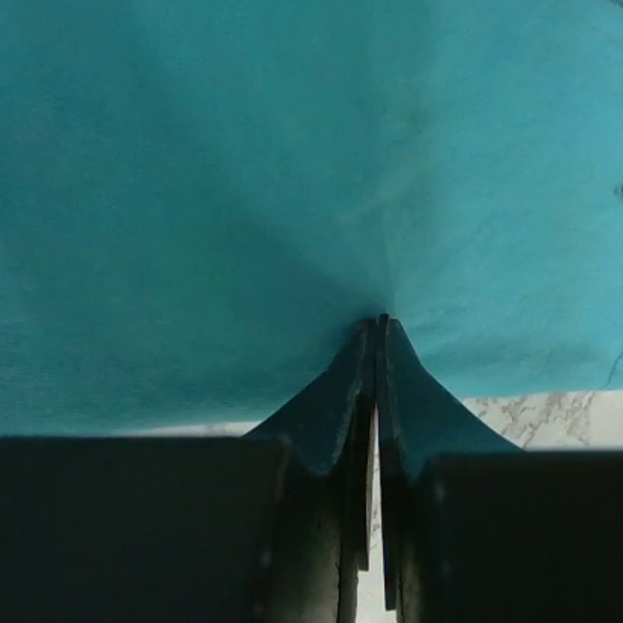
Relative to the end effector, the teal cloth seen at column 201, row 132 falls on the left.
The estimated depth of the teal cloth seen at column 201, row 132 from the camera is 10.4 cm.
